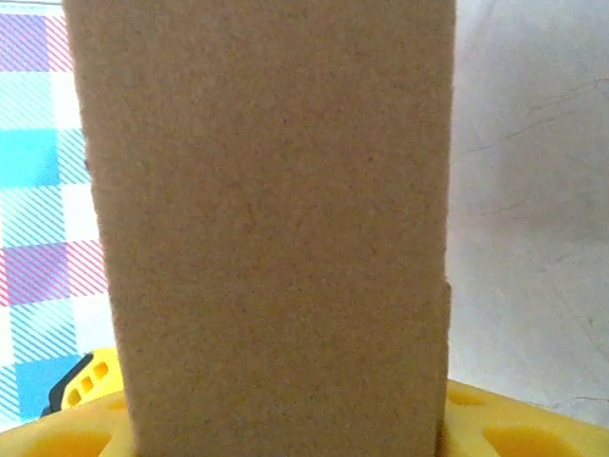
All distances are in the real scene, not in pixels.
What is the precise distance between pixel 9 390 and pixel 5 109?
1.374 feet

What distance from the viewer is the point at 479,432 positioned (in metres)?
0.07

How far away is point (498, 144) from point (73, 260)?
0.68 m

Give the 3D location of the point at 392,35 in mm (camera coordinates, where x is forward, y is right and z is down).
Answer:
(53, 10, -21)

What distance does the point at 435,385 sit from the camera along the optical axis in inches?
2.63

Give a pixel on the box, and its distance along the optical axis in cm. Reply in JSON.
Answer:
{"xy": [269, 206], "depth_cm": 5.8}

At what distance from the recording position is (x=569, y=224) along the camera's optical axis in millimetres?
192

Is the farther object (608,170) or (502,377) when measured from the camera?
(502,377)

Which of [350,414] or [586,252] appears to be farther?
[586,252]

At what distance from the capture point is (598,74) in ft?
0.57

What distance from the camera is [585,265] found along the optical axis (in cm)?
18.8

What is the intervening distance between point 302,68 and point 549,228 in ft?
0.59

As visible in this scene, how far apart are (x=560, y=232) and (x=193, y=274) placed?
0.18m

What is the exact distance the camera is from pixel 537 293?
211 mm

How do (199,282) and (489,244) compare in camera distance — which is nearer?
(199,282)

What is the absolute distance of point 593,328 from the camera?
7.38 inches

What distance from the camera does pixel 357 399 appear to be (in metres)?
0.07

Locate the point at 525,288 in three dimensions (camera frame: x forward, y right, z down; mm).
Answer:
(217, 99, 27)
